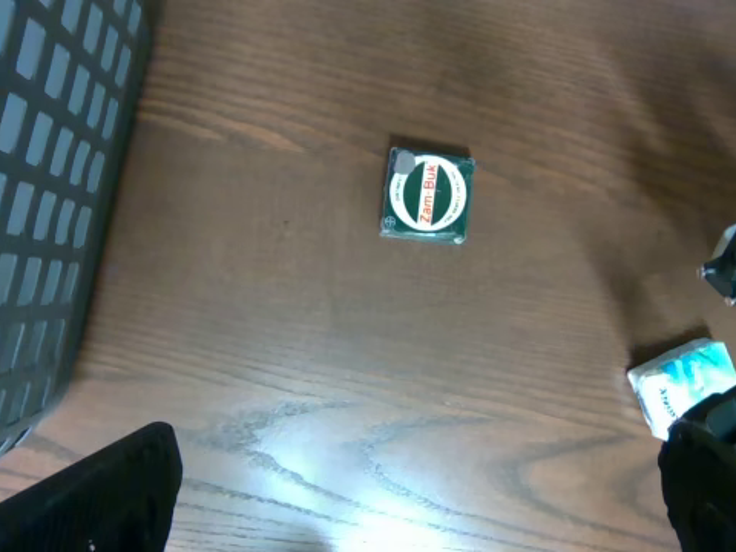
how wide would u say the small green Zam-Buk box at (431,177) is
The breadth of the small green Zam-Buk box at (431,177) is about 6.2 cm.
